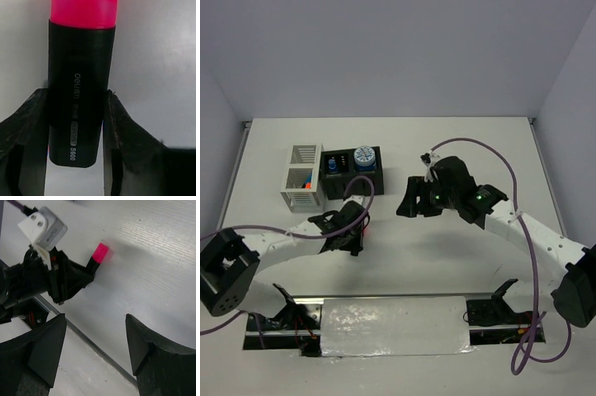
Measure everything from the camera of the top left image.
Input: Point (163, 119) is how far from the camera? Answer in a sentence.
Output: It's about 169 millimetres away.
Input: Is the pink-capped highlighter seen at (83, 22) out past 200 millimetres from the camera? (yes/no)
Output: no
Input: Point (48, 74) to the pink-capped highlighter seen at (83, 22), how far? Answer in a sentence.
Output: The distance is about 31 millimetres.
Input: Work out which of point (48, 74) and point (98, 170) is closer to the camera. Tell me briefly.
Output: Point (48, 74), I think.
